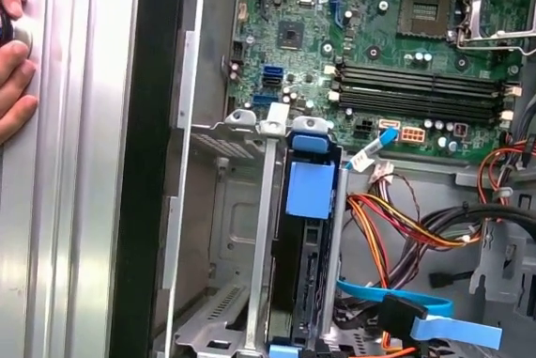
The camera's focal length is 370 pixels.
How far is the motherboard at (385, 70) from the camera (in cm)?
30.6
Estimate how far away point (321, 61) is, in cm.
31.5
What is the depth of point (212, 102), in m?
0.288
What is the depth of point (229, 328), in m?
0.228
